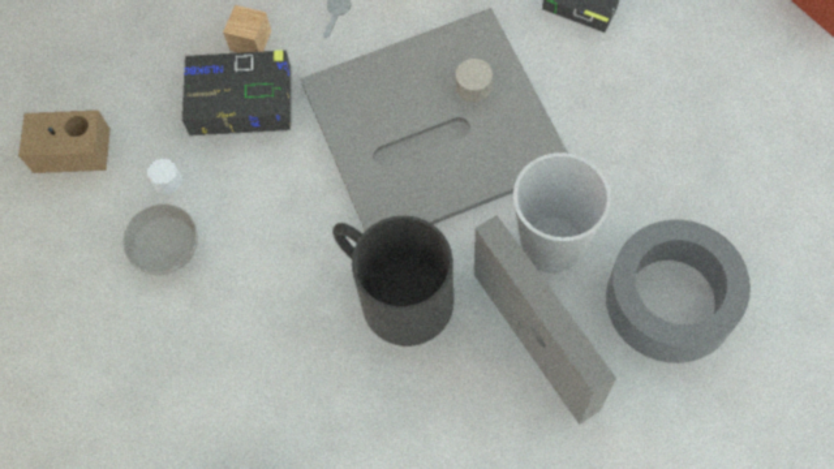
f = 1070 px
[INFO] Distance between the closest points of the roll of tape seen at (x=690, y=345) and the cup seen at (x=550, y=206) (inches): 1.0 inches
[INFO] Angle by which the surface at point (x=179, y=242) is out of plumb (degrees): 90°
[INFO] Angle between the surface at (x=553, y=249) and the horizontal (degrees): 83°
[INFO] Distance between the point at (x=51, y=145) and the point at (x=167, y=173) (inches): 4.3 inches
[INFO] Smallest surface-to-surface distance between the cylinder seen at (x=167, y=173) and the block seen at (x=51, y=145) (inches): 1.9 inches
